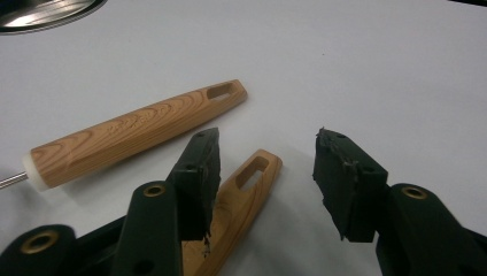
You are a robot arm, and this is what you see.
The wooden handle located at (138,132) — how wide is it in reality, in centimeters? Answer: About 2.1 centimeters, judging by the image.
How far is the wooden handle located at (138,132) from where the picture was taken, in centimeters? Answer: It's 13.0 centimeters away.
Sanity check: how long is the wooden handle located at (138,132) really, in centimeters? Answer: close to 12.3 centimeters
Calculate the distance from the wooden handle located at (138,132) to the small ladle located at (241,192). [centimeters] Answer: approx 6.3 centimeters
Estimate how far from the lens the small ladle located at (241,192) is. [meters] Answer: I'd say 0.114 meters.
